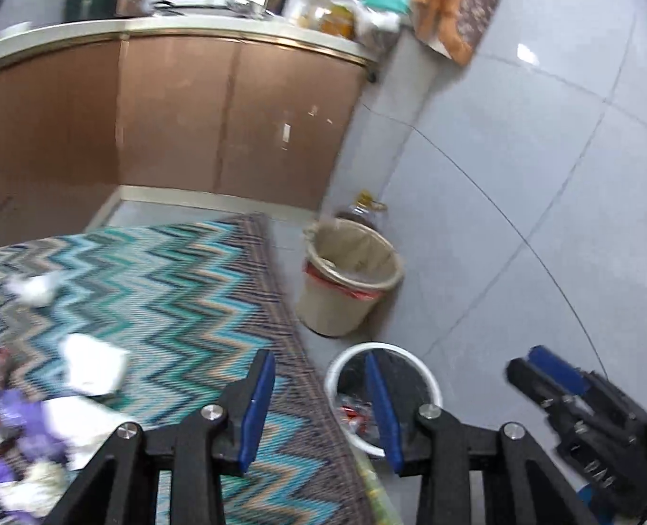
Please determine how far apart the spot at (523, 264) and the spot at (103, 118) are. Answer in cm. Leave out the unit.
125.4

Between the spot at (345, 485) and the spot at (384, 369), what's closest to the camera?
spot at (384, 369)

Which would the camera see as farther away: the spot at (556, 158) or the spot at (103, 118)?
spot at (103, 118)

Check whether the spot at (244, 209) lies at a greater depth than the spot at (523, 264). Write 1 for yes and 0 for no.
1

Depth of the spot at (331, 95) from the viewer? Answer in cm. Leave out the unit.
90.6

